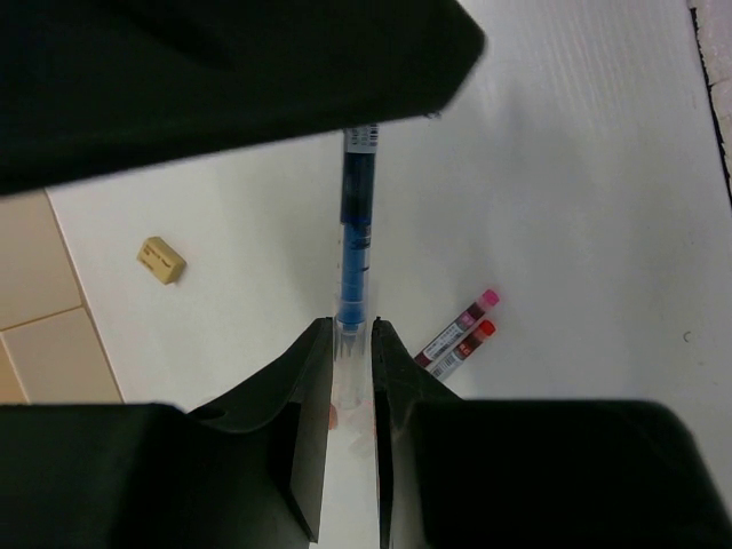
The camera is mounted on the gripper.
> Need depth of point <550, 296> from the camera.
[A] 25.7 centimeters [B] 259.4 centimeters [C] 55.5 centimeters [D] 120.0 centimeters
A
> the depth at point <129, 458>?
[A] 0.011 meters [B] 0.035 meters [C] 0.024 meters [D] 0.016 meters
B
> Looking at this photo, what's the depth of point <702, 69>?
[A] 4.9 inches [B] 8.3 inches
B
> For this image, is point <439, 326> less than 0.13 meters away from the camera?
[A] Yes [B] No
B
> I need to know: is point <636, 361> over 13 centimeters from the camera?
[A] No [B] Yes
B
